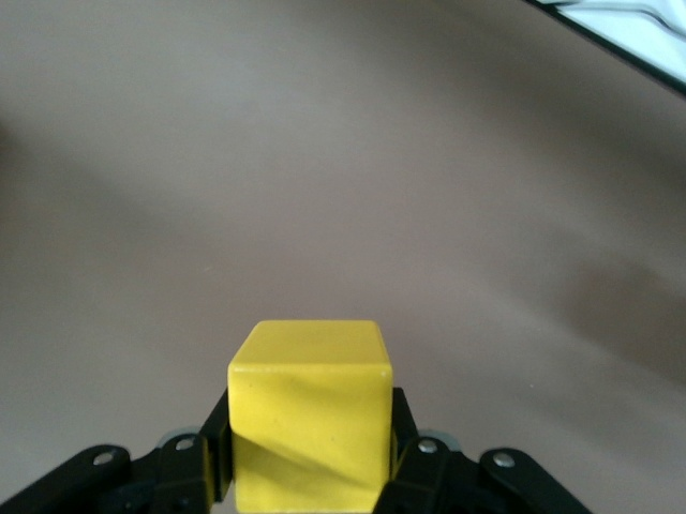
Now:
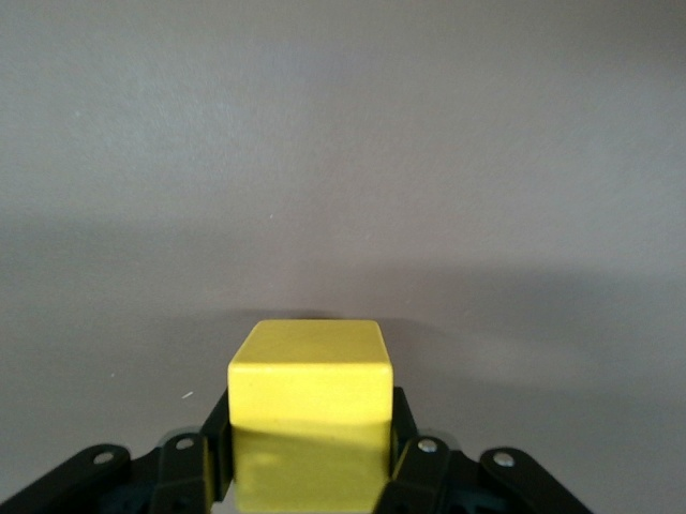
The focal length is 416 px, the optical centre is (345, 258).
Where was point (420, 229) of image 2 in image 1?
[410, 323]
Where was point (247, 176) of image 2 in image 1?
[353, 275]
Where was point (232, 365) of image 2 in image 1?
moved
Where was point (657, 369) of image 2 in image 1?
[476, 412]
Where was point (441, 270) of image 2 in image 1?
[411, 341]
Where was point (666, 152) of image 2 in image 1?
[510, 333]
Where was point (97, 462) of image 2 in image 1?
on the gripper
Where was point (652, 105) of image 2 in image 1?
[512, 315]
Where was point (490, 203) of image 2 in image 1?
[439, 325]
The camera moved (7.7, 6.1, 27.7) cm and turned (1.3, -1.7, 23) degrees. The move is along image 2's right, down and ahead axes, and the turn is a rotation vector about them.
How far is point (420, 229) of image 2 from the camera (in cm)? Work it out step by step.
Match in image 1: (410, 323)
Lens distortion: small
With the camera's turn undone = (410, 323) rotated by (-1.3, 1.7, -23) degrees = (445, 300)
Parallax in y = 300 - 229 = 71 px
Pixels from centre = 300 - 258 = 42 px
Depth = (focal length * move down - pixels from centre * move ahead) / parallax = (416 * 6.1 - 42 * 27.7) / 71 = (2537.6 - 1163.4) / 71 = 1374.2 / 71 = 19.4 cm
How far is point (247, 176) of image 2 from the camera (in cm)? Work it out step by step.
Match in image 1: (353, 275)
Lens distortion: small
With the camera's turn undone = (353, 275) rotated by (-1.3, 1.7, -23) degrees = (373, 277)
Parallax in x = 373 - 247 = 126 px
Pixels from centre = 373 - 345 = 28 px
Depth = (focal length * move right - pixels from centre * move ahead) / parallax = (416 * 7.7 - 28 * 27.7) / 126 = (3203.2 - 775.6) / 126 = 2427.6 / 126 = 19.3 cm
